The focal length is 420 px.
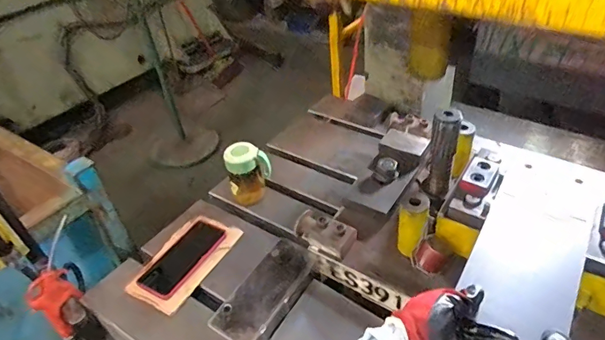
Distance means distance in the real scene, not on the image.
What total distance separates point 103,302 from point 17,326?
400mm

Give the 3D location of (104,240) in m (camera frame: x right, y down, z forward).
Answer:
(-0.495, 0.177, 1.129)

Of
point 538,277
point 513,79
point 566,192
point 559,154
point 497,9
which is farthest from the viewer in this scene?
point 559,154

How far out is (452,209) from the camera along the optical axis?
1.897 feet

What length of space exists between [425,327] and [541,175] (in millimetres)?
339

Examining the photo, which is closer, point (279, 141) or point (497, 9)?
point (497, 9)

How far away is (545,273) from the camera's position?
0.482 metres

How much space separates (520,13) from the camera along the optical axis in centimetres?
17.1

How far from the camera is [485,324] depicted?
440 mm

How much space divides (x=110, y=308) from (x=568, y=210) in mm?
753

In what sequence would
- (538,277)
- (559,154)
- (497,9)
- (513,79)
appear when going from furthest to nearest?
(559,154), (538,277), (513,79), (497,9)

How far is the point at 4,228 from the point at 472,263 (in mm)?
721

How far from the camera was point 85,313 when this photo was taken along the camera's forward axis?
78.1cm

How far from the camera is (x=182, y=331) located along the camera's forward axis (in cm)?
74.4

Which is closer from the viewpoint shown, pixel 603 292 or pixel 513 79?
pixel 513 79

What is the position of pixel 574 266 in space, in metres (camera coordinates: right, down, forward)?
(0.325, 0.116, 0.480)

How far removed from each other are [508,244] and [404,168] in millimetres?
248

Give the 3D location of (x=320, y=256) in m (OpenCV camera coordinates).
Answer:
(0.029, 0.131, 0.646)

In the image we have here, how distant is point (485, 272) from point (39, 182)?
1170 millimetres

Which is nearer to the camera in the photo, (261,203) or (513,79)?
(513,79)

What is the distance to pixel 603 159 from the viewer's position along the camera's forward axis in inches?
47.98

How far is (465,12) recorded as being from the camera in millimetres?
185

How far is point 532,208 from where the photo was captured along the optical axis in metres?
0.549
